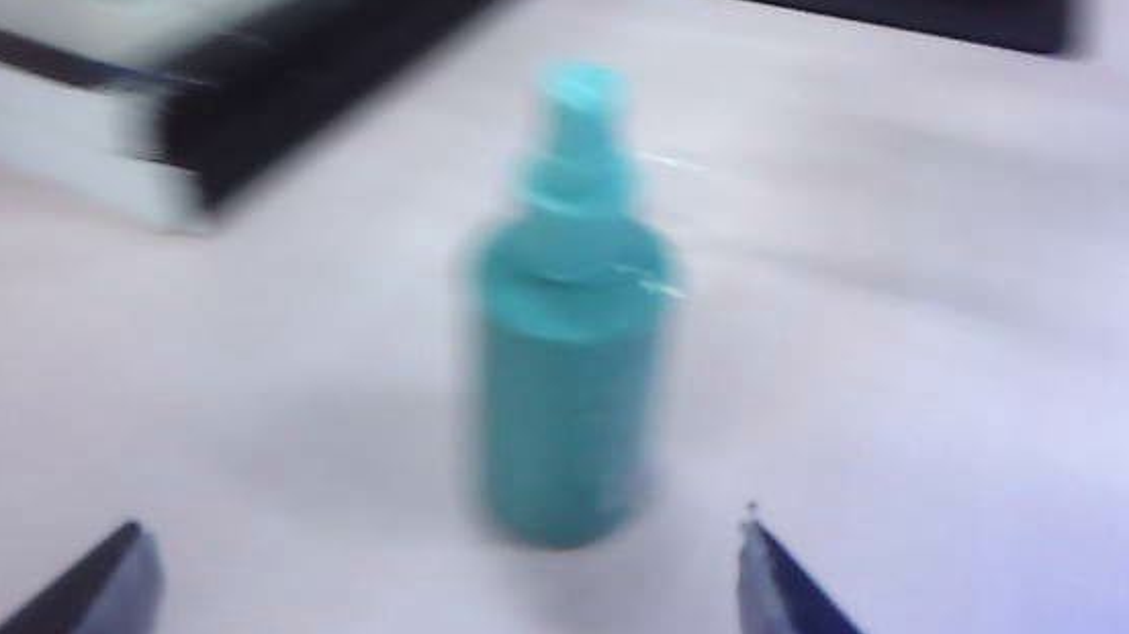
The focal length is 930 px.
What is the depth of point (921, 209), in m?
0.337
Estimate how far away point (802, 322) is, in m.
0.288
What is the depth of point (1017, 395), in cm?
26.4
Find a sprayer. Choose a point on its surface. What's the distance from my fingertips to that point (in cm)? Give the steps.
Where the fingertips would meet: at (439, 554), depth ≈ 9.5 cm
Sprayer: at (569, 342), depth ≈ 17.8 cm
Ahead = object depth − fingertip depth = 17.8 − 9.5 = 8.3 cm
Right of the fingertips ≈ 1.7 cm
Down from the fingertips ≈ -0.7 cm
Distance = √(ahead² + right² + down²) = √(8.3² + 1.7² + (-0.7)²) = 8.5 cm
